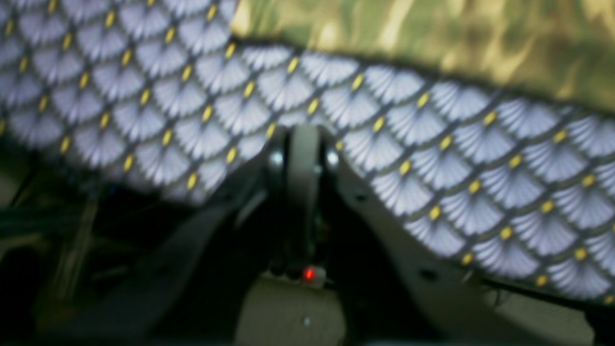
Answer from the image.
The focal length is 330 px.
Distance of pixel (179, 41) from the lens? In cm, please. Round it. ~20 centimeters.
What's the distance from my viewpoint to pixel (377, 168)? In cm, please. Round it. ~19 centimeters.
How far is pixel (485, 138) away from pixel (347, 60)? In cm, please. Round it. ~9 centimeters.
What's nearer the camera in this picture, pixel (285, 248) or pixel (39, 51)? Pixel (285, 248).
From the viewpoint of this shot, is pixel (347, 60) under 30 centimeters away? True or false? True.
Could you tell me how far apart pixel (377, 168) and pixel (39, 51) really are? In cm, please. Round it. ~22 centimeters.
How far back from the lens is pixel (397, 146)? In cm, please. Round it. ~19 centimeters.
